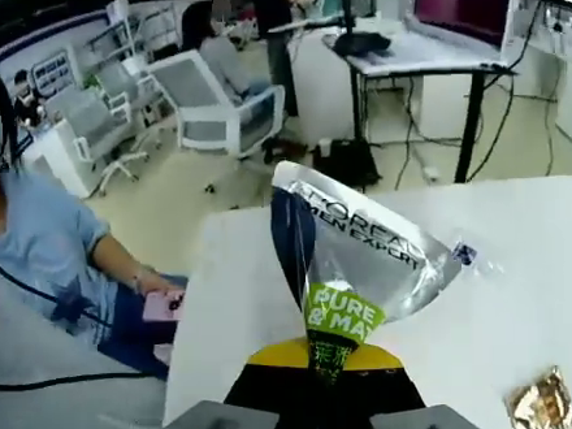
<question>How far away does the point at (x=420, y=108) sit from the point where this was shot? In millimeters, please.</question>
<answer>~1514 mm.</answer>
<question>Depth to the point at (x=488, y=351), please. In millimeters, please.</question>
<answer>~153 mm.</answer>
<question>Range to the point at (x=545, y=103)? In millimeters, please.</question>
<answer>~2012 mm.</answer>
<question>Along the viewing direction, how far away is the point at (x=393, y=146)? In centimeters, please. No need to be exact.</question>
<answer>~171 cm.</answer>
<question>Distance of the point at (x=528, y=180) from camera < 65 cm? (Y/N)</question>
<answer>Y.</answer>
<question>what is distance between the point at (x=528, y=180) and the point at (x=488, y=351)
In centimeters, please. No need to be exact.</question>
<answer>~27 cm.</answer>
